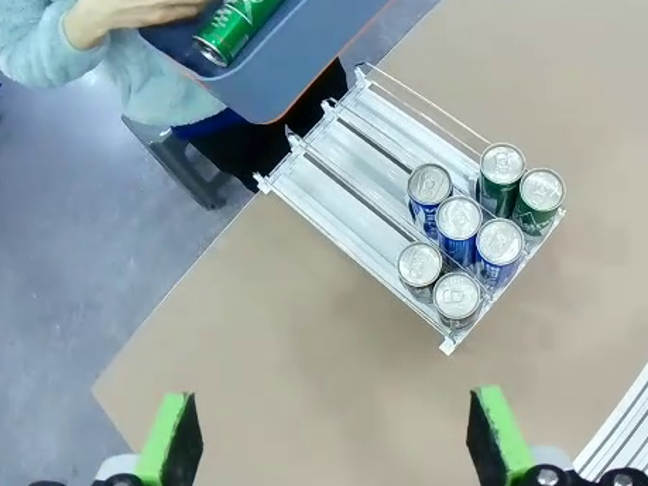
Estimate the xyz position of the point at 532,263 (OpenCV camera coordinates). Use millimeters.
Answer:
(280, 28, 642)

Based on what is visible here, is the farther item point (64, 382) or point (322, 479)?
point (64, 382)

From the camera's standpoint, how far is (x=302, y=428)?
65.8cm

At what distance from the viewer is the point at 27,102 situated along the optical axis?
235.4 cm

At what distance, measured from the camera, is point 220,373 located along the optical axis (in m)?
0.710

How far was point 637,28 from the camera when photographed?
69.1cm

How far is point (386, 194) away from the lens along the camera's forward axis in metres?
0.719

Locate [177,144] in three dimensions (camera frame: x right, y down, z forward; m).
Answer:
(-0.459, -0.306, 1.524)

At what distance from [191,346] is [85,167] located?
5.471 feet

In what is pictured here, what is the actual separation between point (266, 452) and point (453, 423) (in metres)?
0.259

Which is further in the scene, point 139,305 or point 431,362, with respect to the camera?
point 139,305

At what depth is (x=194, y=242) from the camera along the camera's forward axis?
1821 mm

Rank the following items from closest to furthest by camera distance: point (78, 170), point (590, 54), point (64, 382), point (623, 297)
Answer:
1. point (623, 297)
2. point (590, 54)
3. point (64, 382)
4. point (78, 170)

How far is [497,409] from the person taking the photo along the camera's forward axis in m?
0.127

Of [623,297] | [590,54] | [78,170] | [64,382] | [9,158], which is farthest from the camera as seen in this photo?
[9,158]

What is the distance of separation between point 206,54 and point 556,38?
556mm

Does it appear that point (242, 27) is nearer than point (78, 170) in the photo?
Yes

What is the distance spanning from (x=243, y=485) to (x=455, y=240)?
0.443 m

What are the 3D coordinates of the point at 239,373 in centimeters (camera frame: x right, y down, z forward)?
(-12.1, 18.6, 70.3)

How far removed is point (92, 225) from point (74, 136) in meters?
0.514

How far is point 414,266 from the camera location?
55.8 cm

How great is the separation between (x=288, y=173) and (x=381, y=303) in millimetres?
246

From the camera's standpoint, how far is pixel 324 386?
2.193ft
